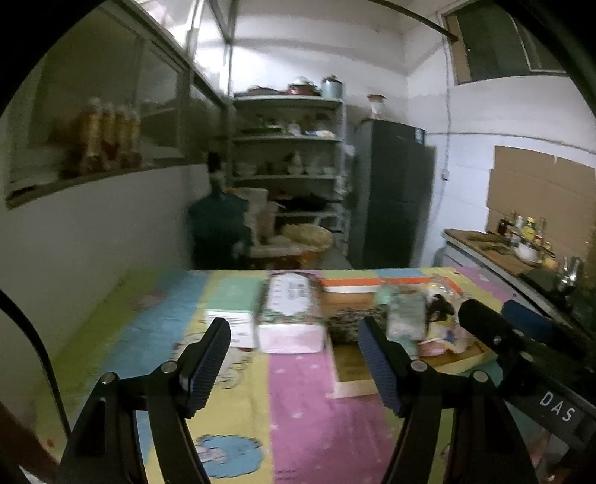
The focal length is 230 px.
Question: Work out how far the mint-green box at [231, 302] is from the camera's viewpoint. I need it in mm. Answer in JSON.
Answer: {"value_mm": 294}

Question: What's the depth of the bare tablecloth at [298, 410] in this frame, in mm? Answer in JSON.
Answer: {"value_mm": 213}

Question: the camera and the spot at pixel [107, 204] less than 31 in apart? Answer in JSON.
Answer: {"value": true}

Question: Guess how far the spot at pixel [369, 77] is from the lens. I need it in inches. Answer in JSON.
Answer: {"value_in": 71.0}

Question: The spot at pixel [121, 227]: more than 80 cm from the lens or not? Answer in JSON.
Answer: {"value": false}

